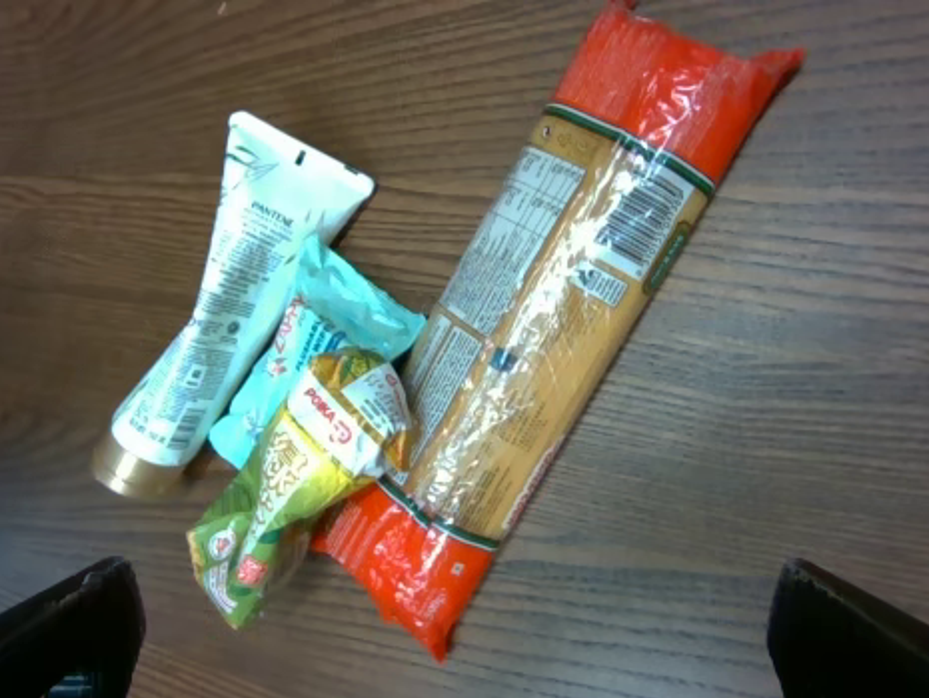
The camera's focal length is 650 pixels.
On a mirror-reversed display of this view, which side of the barcode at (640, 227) would the tube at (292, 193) show up on, left or right?
Answer:
right
After a quarter turn clockwise, is the tube below or above the barcode?
Answer:
above
After applying np.flipud to the image, which would appear higher, the orange-ended packet at (662, 101) or the barcode?
Answer:
the barcode
